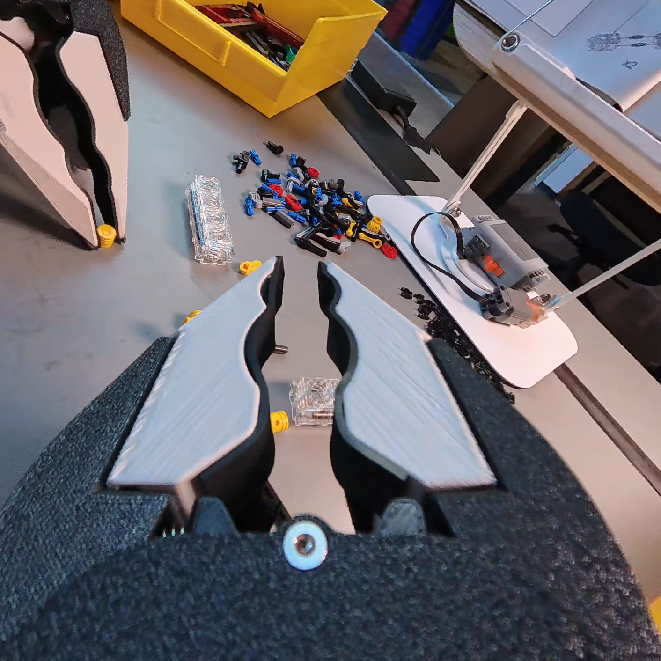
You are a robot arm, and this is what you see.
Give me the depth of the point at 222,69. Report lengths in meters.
~0.350 meters
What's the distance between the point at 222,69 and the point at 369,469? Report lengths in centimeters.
~41.5 centimeters
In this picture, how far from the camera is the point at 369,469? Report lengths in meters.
~0.071 meters
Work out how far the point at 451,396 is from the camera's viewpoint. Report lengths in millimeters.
~83 millimeters
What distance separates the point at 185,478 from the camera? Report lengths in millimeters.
~64 millimeters
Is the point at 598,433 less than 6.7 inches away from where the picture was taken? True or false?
False
